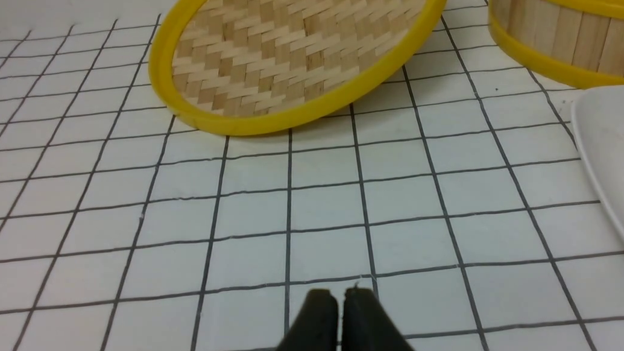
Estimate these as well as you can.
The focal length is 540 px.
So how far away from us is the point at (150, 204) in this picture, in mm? 359 millimeters
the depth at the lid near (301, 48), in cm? 46.4 centimeters
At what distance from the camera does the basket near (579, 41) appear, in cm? 39.4 centimeters
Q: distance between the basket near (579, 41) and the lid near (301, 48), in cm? 21.4 centimeters
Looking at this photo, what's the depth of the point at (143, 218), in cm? 34.8 centimeters
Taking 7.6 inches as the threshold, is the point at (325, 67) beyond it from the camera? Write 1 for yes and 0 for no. 1
